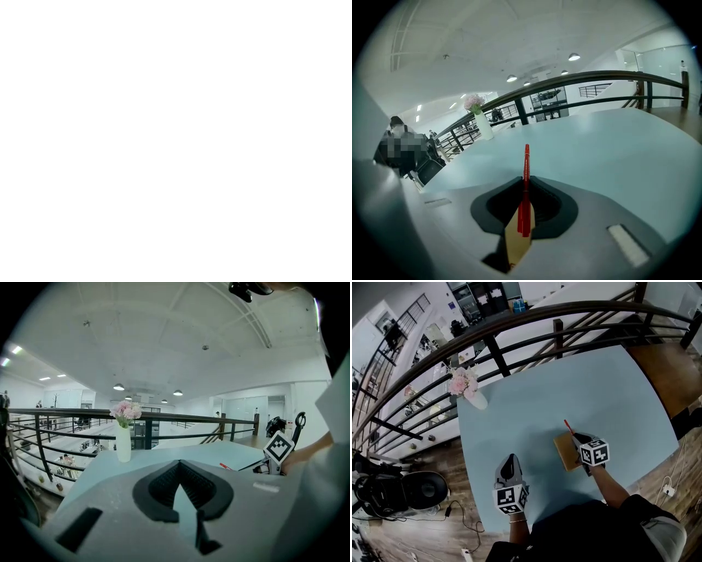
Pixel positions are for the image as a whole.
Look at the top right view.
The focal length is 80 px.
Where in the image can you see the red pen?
(526, 181)

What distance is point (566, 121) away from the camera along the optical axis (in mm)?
444

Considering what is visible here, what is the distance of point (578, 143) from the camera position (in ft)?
0.794

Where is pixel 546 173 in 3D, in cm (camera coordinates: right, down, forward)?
(4.4, 8.6, 18.7)

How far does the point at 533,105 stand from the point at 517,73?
11.172 feet

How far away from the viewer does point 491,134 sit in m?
0.539

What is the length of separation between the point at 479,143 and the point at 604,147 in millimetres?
649

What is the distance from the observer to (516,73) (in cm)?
449.9

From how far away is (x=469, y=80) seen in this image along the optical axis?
2.664 meters

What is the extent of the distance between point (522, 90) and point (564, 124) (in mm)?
447

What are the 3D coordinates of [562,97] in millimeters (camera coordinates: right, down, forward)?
(3097, -3522, 6692)

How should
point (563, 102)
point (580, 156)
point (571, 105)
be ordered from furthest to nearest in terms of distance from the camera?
1. point (563, 102)
2. point (571, 105)
3. point (580, 156)

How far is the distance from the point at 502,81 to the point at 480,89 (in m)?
1.897

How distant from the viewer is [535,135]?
39.7 cm

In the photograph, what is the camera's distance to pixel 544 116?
757.4 cm

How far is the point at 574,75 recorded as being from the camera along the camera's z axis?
0.481m

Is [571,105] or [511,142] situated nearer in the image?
[511,142]

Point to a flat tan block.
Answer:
(515, 242)

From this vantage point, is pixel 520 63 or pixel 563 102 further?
pixel 563 102
